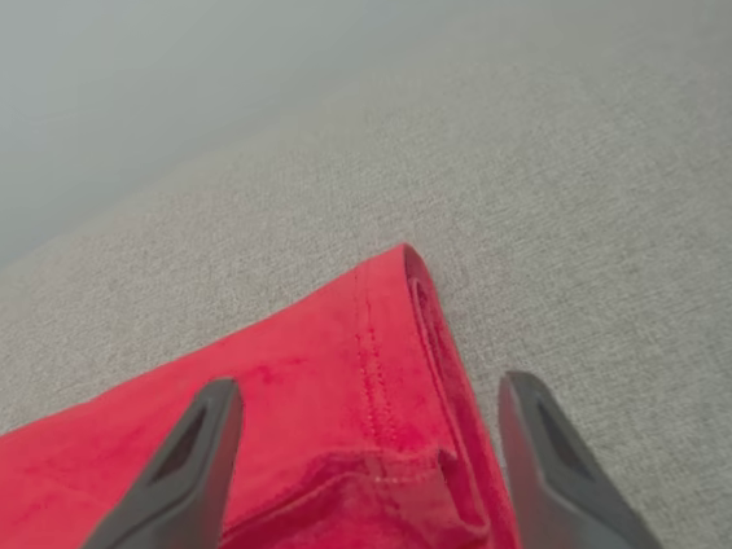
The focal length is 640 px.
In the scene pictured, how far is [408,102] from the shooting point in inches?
12.27

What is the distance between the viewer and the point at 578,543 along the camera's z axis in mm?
77

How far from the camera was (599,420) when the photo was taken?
15.2 centimetres

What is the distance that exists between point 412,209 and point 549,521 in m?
0.170

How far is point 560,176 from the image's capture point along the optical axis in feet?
0.717

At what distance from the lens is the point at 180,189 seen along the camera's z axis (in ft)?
1.268

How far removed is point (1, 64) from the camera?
654mm

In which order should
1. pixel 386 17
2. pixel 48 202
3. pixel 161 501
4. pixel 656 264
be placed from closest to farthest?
1. pixel 161 501
2. pixel 656 264
3. pixel 386 17
4. pixel 48 202

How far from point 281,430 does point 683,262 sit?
118mm

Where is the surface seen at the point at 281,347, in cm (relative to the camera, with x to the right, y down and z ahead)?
(-2.7, 2.3, 19.8)

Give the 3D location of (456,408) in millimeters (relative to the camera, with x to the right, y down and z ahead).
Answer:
(23, 34, 159)

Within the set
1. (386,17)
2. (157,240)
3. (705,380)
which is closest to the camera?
(705,380)

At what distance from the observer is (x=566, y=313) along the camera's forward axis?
17.8 centimetres

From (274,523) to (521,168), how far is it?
150mm

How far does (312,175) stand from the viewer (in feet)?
1.000

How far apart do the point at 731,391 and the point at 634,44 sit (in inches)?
6.31

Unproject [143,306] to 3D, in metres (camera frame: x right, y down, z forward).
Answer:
(-0.103, 0.015, 0.292)

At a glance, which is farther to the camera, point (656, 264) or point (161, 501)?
point (656, 264)

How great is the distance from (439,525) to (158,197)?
317mm

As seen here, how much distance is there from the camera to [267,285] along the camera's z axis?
25.5cm

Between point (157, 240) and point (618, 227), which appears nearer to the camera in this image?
point (618, 227)

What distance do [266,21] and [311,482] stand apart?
0.593m
